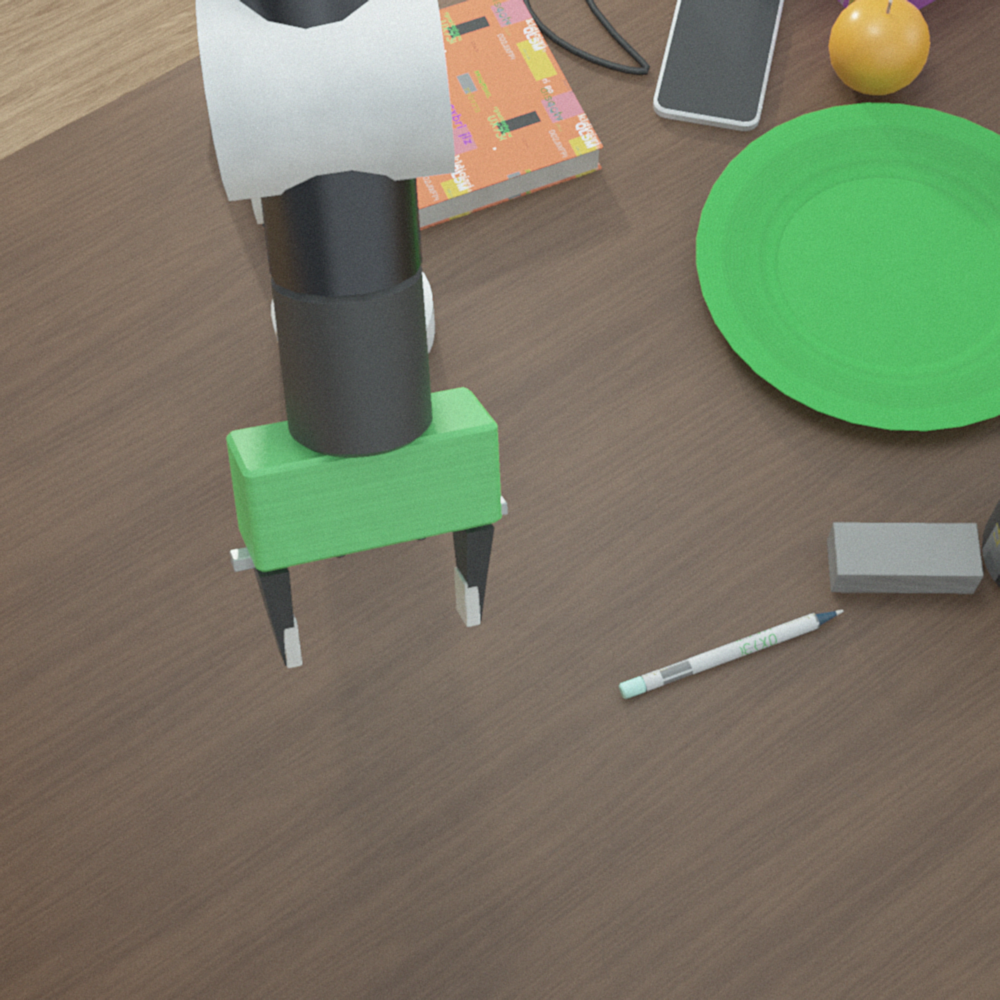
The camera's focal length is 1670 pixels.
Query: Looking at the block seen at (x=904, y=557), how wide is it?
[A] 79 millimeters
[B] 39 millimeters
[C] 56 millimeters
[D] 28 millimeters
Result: B
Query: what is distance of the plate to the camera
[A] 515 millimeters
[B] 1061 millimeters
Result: B
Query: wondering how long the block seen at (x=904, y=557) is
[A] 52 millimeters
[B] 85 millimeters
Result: B
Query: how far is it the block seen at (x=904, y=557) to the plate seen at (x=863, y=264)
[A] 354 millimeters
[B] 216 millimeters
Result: B
